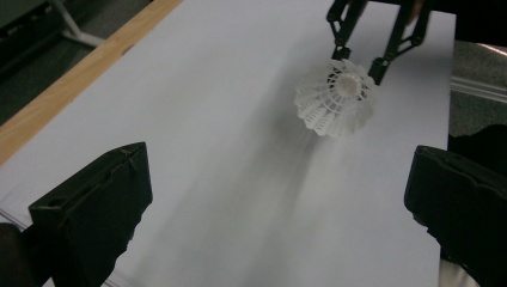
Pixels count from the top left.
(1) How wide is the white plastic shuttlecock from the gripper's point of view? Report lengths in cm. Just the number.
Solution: 6.4
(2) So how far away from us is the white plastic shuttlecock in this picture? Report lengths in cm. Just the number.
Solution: 24.0
